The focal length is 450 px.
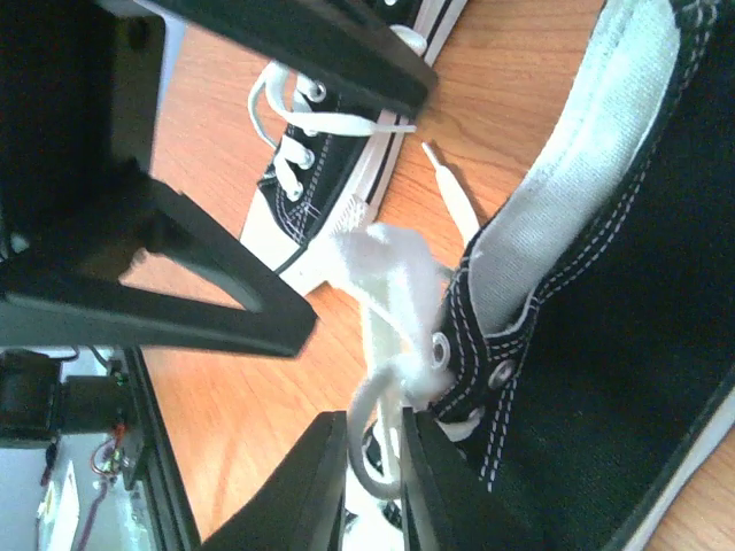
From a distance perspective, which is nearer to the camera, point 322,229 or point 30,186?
point 30,186

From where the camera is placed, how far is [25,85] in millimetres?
94

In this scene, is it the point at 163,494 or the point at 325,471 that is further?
the point at 163,494

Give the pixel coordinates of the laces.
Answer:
(391,270)

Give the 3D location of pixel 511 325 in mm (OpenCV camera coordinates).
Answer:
(38, 13, 118)

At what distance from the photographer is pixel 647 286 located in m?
0.106

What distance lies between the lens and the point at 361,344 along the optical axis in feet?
0.748

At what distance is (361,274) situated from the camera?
9.1 cm

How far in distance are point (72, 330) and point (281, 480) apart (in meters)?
0.070

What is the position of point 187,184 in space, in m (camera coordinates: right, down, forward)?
(-0.197, -0.100, 0.491)

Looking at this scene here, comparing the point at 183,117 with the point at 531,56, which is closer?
the point at 531,56

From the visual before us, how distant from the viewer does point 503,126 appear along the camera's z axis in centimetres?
18.4

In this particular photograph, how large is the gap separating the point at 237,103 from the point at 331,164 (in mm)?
250

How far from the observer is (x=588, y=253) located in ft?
0.376

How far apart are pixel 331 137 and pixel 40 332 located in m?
0.153

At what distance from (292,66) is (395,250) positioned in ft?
0.136

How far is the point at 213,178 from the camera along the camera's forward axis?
433 millimetres

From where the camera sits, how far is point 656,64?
9.0cm
